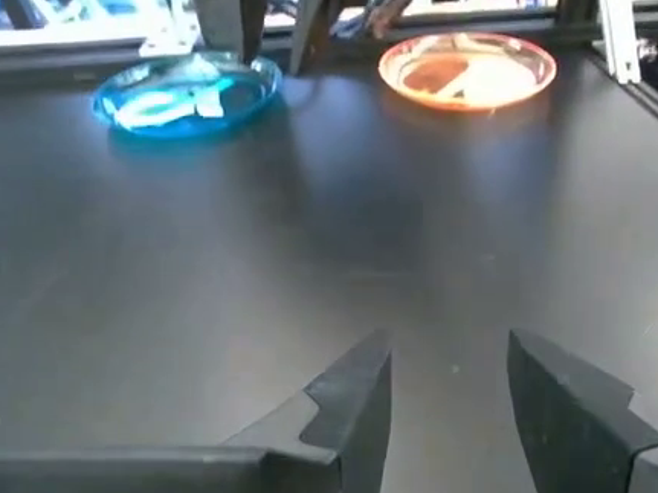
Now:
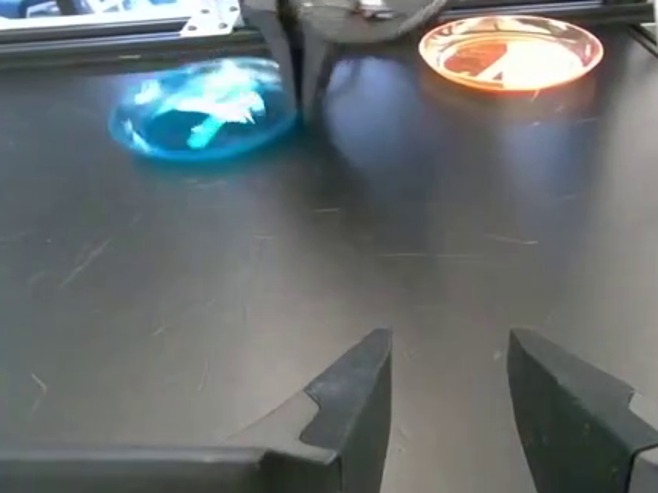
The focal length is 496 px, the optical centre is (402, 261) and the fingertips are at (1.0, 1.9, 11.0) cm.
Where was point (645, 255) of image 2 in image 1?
[600, 266]
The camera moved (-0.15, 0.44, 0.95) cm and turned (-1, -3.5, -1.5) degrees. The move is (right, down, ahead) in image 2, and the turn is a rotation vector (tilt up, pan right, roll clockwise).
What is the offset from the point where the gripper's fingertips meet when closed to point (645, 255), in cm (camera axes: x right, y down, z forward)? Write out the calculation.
Match in image 1: (600, 266)
Lens distortion: small
Without the rotation = (600, 266) rotated by (1, 3.5, 1.5) degrees = (636, 263)
Parallax in x = 636 − 645 = -9 px, too small to triangulate
Estimated depth ≈ 25.8 cm
Right of the camera = (x − centre x) × depth ÷ focal length = (645 − 402) × 25.8 ÷ 496 = 12.6 cm
Down from the camera = (y − centre y) × depth ÷ focal length = (255 − 261) × 25.8 ÷ 496 = -0.3 cm
Offset = (right, down, depth) − fingertips = (12.6, -0.3, 25.8) − (1.0, 1.9, 11.0) = (11.6, -2.2, 14.8) cm
Between the fingers? no
